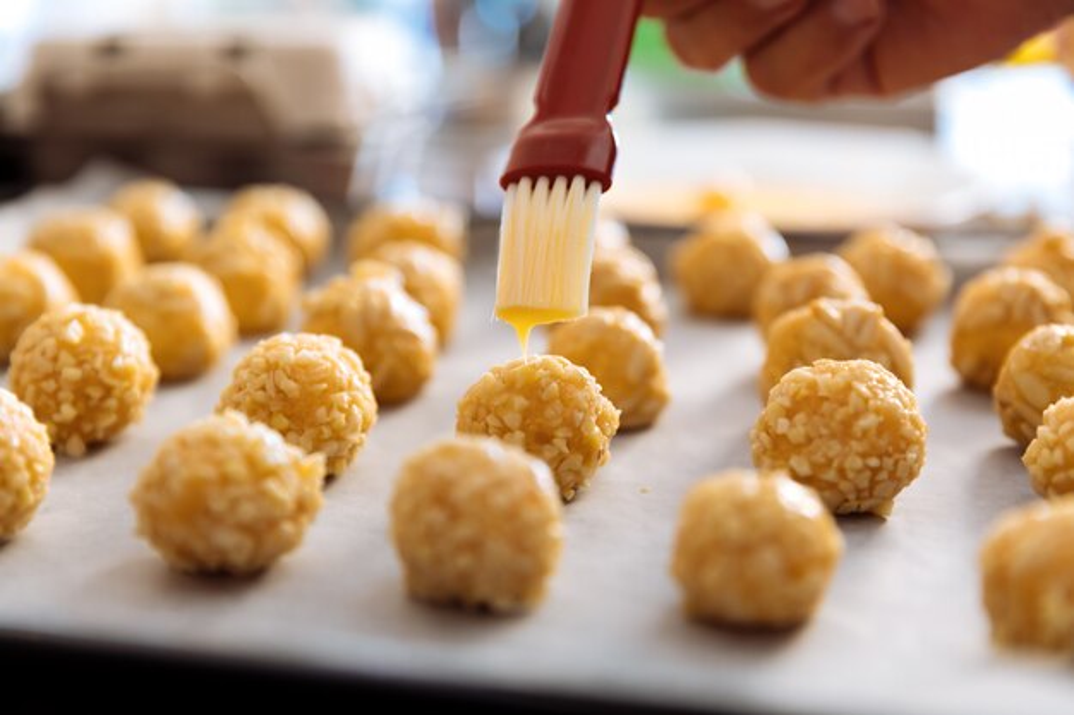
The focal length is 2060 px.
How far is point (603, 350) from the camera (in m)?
0.485
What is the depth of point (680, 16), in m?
0.538
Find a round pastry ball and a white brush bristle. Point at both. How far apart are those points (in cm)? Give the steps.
Round pastry ball: pixel (227, 496), depth ~ 38.9 cm
White brush bristle: pixel (546, 247), depth ~ 41.9 cm
Offset in the image plane ~ 7.8 cm
Depth offset = 41.9 - 38.9 = 3.0 cm
Distance = sqrt(offset in the image plane**2 + depth offset**2) = sqrt(7.8**2 + 3.0**2) = 8.4 cm
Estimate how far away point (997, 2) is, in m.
0.520
